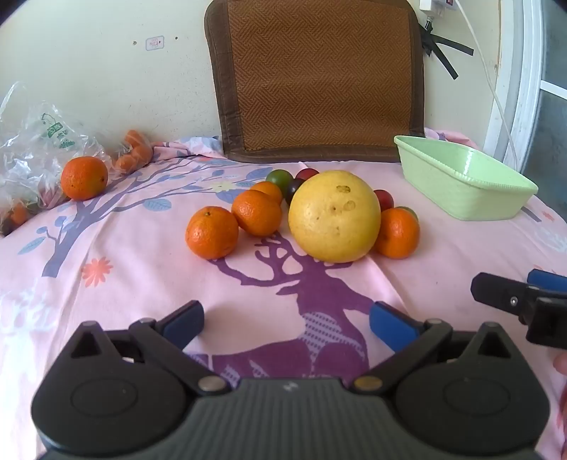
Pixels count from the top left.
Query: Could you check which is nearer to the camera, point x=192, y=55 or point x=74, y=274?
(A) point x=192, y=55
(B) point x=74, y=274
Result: (B) point x=74, y=274
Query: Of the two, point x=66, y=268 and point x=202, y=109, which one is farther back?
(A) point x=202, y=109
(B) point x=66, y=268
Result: (A) point x=202, y=109
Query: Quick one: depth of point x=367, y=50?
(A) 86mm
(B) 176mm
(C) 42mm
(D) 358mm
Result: (D) 358mm
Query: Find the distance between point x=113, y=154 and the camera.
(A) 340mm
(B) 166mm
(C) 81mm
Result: (A) 340mm
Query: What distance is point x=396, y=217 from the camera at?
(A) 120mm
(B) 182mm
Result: (B) 182mm
